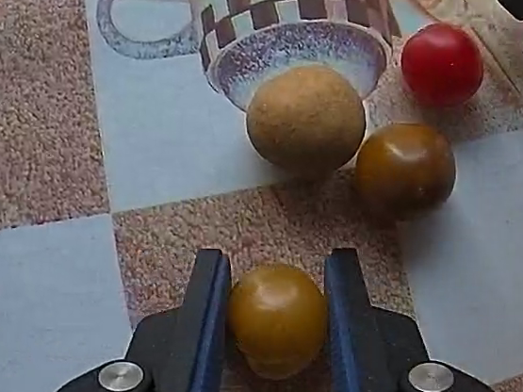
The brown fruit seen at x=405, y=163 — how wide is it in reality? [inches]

0.9 inches

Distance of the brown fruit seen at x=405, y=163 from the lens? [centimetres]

12.3 centimetres

